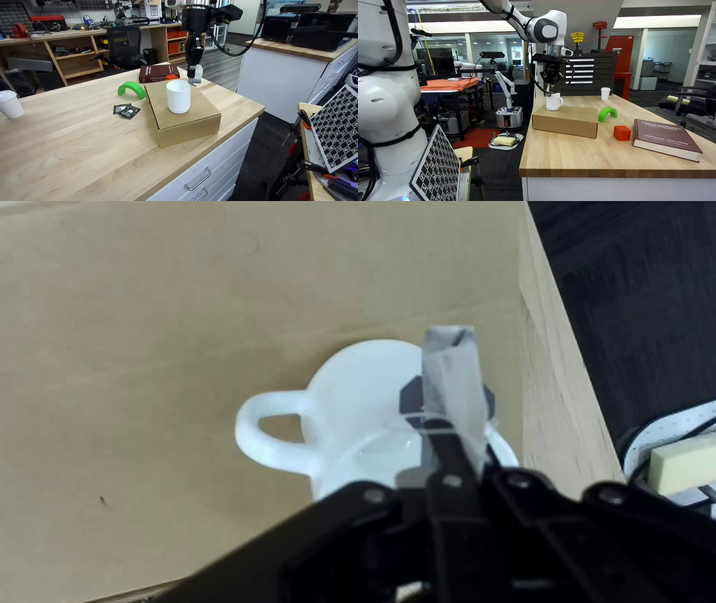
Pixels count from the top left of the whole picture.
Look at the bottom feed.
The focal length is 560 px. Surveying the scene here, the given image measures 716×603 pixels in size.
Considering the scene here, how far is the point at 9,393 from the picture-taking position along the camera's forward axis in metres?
0.26

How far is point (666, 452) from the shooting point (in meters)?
1.52

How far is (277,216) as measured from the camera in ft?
0.79

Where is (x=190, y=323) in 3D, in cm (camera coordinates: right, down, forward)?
(-7.6, -3.6, 25.6)

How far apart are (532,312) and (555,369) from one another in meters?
0.05

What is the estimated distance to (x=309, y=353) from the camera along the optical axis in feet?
0.90

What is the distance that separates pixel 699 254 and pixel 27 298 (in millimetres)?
1499

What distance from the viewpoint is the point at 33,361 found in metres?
0.25

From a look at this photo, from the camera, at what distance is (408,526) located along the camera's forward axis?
121 mm

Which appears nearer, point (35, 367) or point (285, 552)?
point (285, 552)

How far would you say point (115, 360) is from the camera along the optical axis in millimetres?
258

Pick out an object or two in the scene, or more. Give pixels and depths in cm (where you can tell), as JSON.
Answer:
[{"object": "teabag", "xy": [453, 372], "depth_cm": 16.1}, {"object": "mug", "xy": [364, 372], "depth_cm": 23.6}, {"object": "dark tag", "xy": [409, 396]}]

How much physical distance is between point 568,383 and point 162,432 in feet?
0.92

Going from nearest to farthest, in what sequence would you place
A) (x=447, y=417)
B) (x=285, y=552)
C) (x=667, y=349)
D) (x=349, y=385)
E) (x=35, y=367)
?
(x=285, y=552) < (x=447, y=417) < (x=349, y=385) < (x=35, y=367) < (x=667, y=349)

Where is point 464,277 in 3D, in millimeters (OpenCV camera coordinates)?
(50, -60, 269)

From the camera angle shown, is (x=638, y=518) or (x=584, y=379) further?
(x=584, y=379)

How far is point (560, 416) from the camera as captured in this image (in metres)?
0.42

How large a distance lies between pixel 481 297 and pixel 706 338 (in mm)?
1452
